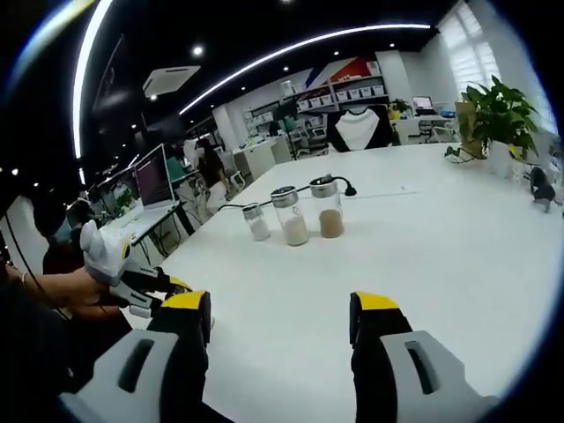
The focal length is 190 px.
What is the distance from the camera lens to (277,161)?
3920 millimetres

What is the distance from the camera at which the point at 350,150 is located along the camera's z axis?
3.562ft

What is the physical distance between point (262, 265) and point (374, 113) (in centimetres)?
109.0

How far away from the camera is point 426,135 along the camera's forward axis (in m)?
2.814

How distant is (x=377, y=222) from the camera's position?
0.379 metres

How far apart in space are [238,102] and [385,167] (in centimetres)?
590.5

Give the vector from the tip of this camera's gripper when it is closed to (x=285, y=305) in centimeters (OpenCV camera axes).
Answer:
(-0.2, 9.6, 14.4)

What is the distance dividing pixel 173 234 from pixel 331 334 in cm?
247.5

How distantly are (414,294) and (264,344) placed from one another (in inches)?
9.00

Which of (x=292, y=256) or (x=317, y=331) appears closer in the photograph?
(x=317, y=331)

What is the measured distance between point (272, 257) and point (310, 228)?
0.396 feet

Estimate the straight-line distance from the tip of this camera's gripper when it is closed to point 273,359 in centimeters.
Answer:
15.6

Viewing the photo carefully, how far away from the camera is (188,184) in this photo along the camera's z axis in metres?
2.035

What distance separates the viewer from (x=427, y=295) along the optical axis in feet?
0.602

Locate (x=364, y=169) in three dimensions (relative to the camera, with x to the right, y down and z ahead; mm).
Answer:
(344, -168, 684)

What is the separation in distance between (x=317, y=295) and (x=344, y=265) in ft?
0.249

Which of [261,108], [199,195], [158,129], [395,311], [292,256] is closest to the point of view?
[395,311]

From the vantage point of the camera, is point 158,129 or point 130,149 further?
point 130,149

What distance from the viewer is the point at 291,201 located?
1.174ft

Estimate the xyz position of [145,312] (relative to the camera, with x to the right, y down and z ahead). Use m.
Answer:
(-0.177, 0.134, 0.171)

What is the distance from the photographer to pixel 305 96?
14.298 feet

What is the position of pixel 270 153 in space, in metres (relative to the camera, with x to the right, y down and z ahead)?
(-0.185, -1.146, 3.585)

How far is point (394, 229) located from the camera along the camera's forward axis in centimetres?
33.6

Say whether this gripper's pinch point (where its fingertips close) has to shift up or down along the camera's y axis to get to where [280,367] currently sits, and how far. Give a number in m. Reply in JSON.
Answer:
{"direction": "down", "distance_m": 0.145}

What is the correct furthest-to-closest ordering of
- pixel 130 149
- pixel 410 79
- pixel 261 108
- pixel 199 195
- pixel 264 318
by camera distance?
1. pixel 261 108
2. pixel 130 149
3. pixel 410 79
4. pixel 199 195
5. pixel 264 318

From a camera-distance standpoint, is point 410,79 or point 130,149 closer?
point 410,79

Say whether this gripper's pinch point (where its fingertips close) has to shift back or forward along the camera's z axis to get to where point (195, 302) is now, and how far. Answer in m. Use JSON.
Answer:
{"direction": "back", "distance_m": 0.039}
